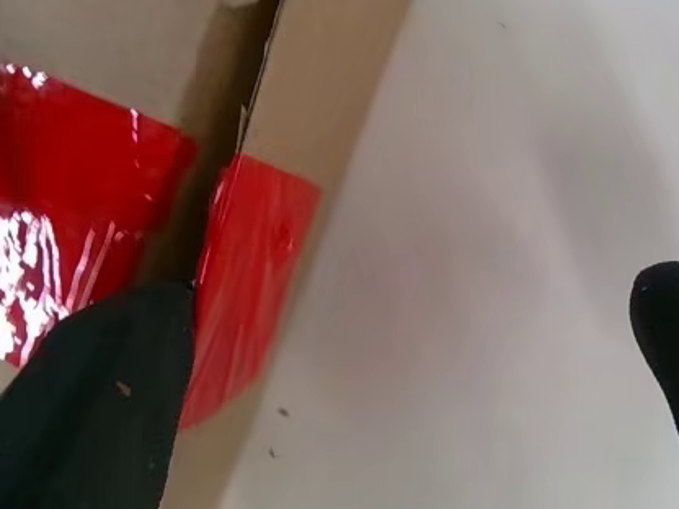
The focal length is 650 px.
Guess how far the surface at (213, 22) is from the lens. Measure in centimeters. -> I'd estimate 10.0 cm.
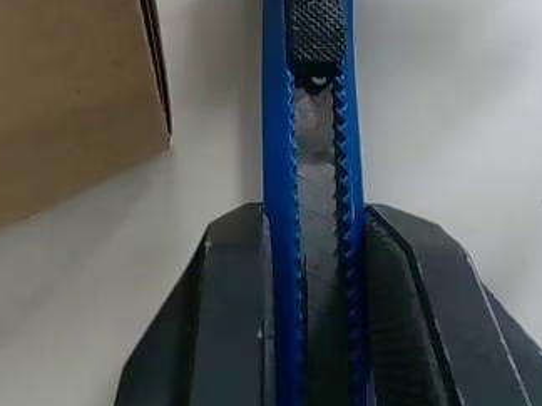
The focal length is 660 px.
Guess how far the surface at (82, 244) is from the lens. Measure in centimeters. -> I'd estimate 11.7 cm.
